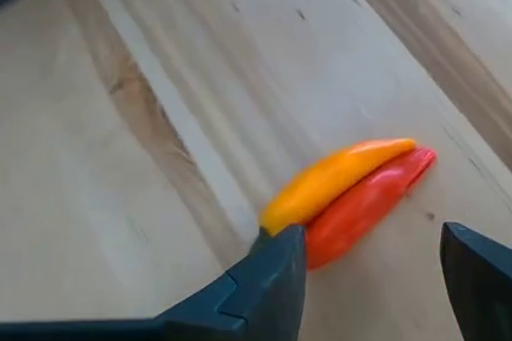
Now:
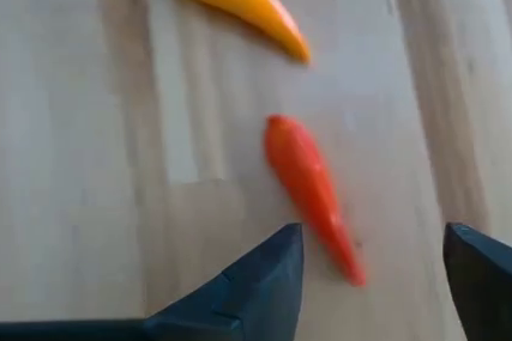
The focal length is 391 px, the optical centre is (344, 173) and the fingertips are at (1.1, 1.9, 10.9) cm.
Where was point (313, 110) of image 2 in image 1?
[331, 122]
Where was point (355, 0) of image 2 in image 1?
[323, 12]
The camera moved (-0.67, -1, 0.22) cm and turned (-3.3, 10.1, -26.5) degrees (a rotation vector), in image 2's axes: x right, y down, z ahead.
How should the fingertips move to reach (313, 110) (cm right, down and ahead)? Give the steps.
Match in image 1: (331, 122)
Lens distortion: small
Without the rotation = (331, 122) rotated by (3.3, -10.1, 26.5) degrees = (293, 82)
Disparity in y = 82 - 110 = -28 px
Pixels from centre = 82 - 173 = -91 px
Depth = (focal length * move down - pixels from centre * move ahead) / disparity = (391 * (-1) - (-91) * 0.22) / (-28) = (-391 - (-20.02)) / (-28) = -370.98 / (-28) = 13.2 cm
Right of the camera = (x - centre x) * depth / focal length = (313 - 344) * 13.2 / 391 = -1.0 cm
Down from the camera = (y - centre y) * depth / focal length = (110 - 173) * 13.2 / 391 = -2.1 cm
From the fingertips = (right, down, depth) - fingertips = (-1.0, -2.1, 13.2) - (1.1, 1.9, 10.9) = (-2.1, -4.0, 2.3) cm
Would closing now pinch that exact spot? no
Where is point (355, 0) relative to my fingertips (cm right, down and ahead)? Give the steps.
Match in image 1: (323, 12)
Lens distortion: small
Without the rotation = (323, 12) rotated by (3.3, -10.1, 26.5) degrees = (336, -24)
Disparity in y = -24 - 0 = -24 px
Pixels from centre = -24 - 173 = -197 px
Depth = (focal length * move down - pixels from centre * move ahead) / disparity = (391 * (-1) - (-197) * 0.22) / (-24) = (-391 - (-43.34)) / (-24) = -347.66 / (-24) = 14.5 cm
Right of the camera = (x - centre x) * depth / focal length = (355 - 344) * 14.5 / 391 = 0.4 cm
Down from the camera = (y - centre y) * depth / focal length = (0 - 173) * 14.5 / 391 = -6.4 cm
From the fingertips = (right, down, depth) - fingertips = (0.4, -6.4, 14.5) - (1.1, 1.9, 10.9) = (-0.7, -8.3, 3.6) cm
Would closing now pinch that exact spot? no
